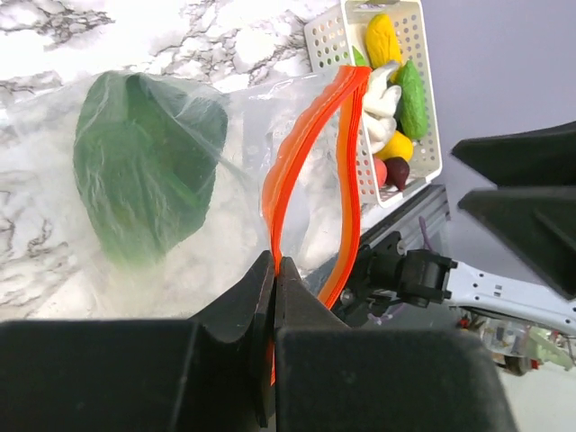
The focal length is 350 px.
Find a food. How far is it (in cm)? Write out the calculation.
Pixel: (412, 117)
Edges: (407, 62), (416, 138)
Size in the image = sqrt((416 - 407)^2 + (138 - 62)^2) = 77 px
Physical size: about 12.7 cm
Distance from the camera = focal length * physical size / size in the image = 350 * 12.7 / 77 = 57.7 cm
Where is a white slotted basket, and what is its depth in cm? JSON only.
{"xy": [337, 31], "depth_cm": 46.7}
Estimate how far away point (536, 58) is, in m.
0.59
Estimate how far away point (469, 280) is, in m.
0.50
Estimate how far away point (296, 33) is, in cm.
50.5
